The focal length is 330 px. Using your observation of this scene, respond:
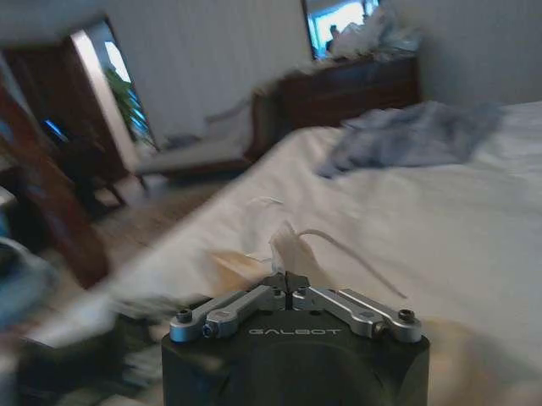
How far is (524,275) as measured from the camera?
0.422 metres

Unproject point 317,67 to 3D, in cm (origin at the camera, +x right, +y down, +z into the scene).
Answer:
(43.4, -119.8, 286.5)

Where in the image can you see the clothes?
[292, 249]

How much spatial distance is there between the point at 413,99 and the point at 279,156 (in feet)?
6.036

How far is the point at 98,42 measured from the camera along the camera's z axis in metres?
4.487

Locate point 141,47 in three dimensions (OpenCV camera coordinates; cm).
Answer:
(-150.1, -189.1, 394.7)

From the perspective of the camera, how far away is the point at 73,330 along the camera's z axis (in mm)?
530

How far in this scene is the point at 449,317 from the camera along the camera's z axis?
40.0 cm

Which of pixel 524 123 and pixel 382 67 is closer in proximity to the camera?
pixel 524 123

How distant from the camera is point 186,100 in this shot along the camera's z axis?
158.07 inches

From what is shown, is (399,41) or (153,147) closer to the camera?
(399,41)

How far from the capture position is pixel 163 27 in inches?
146.99

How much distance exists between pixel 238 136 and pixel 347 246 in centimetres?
275.9

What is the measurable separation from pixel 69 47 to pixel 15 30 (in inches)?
23.61

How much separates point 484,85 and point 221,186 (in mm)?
2564

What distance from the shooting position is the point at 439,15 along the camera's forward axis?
107.71 inches

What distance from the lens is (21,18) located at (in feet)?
12.481

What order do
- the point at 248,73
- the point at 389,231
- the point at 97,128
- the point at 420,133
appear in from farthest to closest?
the point at 97,128
the point at 248,73
the point at 420,133
the point at 389,231
